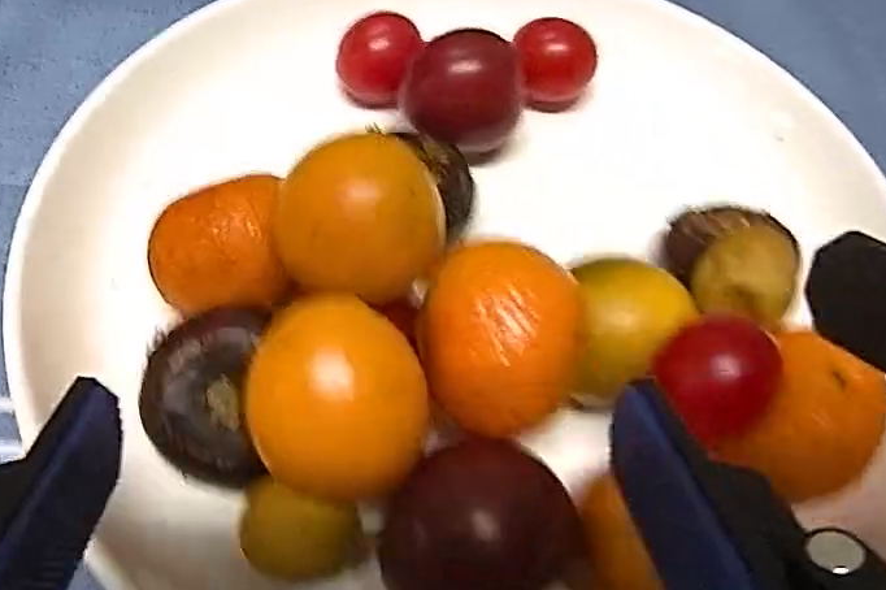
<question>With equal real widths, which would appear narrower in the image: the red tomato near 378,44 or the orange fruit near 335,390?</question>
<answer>the red tomato</answer>
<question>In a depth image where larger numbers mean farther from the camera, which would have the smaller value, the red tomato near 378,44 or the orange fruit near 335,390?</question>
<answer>the orange fruit</answer>
